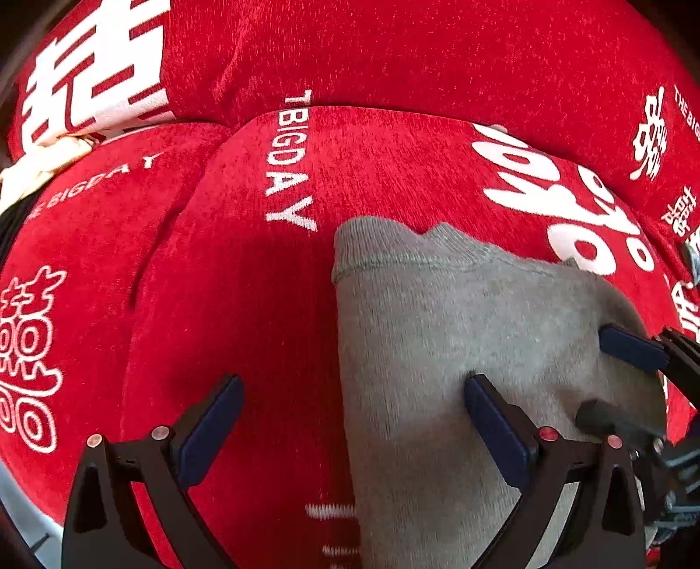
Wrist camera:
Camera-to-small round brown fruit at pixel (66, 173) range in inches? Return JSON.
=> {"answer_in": null}
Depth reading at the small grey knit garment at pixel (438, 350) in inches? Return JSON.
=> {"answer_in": 4}
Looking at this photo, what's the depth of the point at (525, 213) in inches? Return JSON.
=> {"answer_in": 8}
